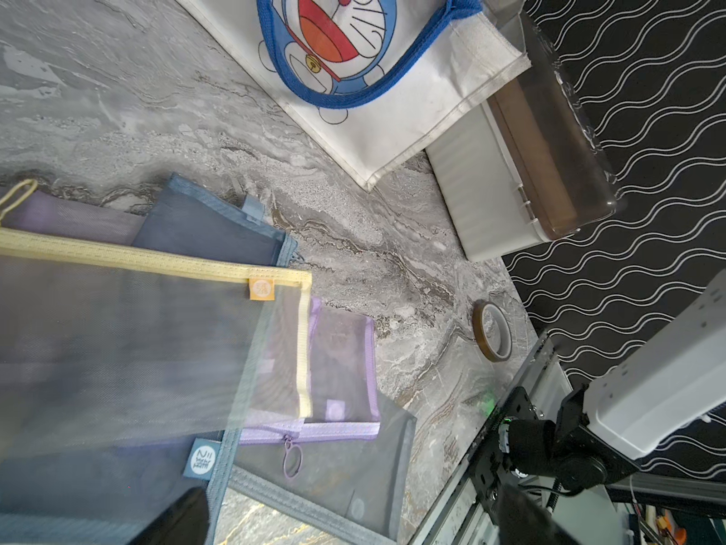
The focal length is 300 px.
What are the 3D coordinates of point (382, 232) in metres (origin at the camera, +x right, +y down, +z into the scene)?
(0.025, -0.050, 0.393)

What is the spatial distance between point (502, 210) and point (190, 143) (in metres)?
0.388

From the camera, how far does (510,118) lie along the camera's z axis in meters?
0.394

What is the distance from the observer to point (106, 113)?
0.735 feet

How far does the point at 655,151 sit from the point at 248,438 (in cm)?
67.9

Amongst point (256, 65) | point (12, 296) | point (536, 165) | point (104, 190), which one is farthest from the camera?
point (536, 165)

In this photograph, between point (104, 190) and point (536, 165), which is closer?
point (104, 190)

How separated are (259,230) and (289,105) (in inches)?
5.73

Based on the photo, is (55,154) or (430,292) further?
(430,292)

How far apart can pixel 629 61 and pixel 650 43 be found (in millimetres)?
29

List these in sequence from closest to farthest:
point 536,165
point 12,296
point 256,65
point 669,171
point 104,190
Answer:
point 12,296 < point 104,190 < point 256,65 < point 536,165 < point 669,171

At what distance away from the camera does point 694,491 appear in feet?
1.793

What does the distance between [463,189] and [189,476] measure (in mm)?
443

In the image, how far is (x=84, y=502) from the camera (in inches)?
7.21

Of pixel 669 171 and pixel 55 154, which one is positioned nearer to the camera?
pixel 55 154

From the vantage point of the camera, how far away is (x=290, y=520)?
24.8cm

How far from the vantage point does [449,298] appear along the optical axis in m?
0.448

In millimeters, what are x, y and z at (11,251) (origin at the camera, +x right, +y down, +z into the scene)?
(-213, -12, 179)

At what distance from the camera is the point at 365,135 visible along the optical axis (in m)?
0.344

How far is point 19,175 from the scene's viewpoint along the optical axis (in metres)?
0.188

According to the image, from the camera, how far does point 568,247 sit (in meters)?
0.589

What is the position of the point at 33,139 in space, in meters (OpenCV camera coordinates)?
(-0.222, -0.084, 0.195)

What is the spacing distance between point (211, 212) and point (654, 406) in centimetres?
41.3
